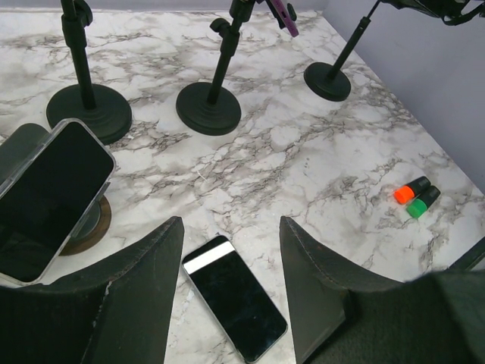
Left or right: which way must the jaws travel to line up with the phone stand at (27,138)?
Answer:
Left
